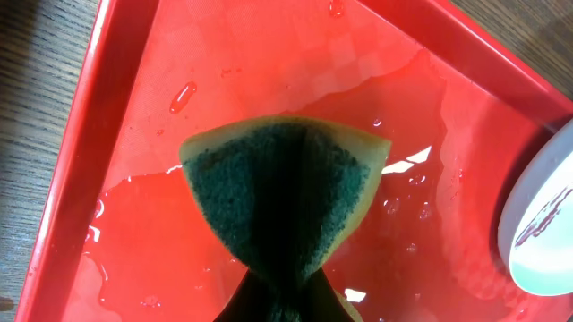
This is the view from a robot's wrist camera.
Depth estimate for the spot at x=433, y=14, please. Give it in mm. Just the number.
130
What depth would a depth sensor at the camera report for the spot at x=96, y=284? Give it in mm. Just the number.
136
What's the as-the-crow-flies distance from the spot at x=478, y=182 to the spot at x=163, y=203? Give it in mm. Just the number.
189
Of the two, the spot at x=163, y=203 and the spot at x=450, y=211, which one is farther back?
spot at x=450, y=211
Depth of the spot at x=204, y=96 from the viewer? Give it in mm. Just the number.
123
